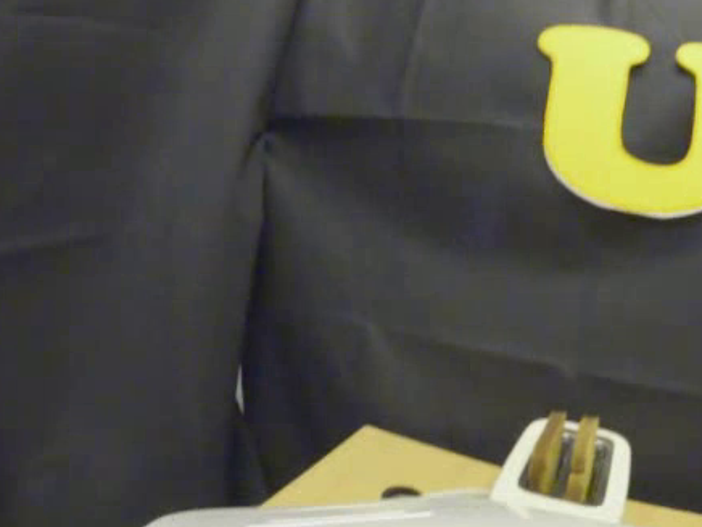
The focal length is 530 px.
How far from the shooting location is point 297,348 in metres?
0.992

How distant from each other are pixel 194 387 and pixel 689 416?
0.868m

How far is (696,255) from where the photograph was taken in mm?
628

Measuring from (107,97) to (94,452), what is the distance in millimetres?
663

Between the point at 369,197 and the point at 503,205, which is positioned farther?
the point at 369,197

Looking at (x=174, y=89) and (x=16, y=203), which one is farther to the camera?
(x=174, y=89)

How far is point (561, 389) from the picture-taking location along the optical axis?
2.428 feet

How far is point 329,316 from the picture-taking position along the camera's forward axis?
37.04 inches

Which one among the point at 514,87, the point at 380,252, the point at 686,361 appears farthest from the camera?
the point at 380,252

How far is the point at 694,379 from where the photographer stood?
63.1cm

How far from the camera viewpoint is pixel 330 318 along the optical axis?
3.081 feet

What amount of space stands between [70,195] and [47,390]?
0.345m

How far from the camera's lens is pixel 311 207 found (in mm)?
939

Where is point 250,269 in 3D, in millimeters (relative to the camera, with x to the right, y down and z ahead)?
(-196, 11, 986)

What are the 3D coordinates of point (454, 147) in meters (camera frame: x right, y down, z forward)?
(0.163, -0.218, 0.810)

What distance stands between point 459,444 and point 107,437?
628 millimetres

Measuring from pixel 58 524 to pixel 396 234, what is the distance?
0.848 meters

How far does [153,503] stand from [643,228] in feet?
3.365

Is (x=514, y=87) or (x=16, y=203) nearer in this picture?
(x=16, y=203)

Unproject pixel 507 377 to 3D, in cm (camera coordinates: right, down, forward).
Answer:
(25.2, 20.9, 78.2)

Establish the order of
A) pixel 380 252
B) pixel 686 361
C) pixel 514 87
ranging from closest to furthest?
pixel 686 361
pixel 514 87
pixel 380 252

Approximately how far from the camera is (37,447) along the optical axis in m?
0.688

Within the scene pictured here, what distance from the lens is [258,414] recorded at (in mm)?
1084
